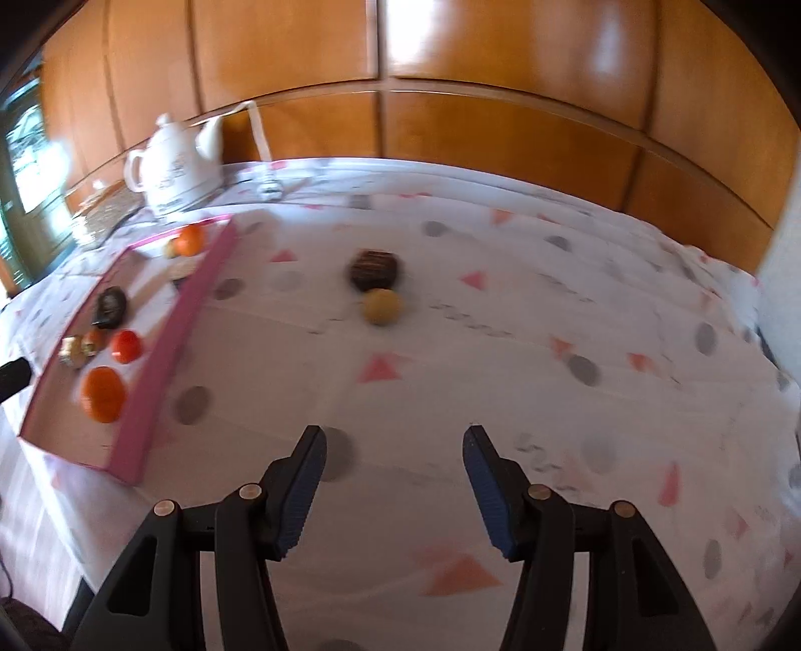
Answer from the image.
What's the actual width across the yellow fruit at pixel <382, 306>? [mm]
28 mm
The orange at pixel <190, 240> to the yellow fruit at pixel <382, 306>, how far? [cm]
24.4 cm
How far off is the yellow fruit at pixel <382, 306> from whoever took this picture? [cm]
21.6 cm
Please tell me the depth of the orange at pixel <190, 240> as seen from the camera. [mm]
274 mm
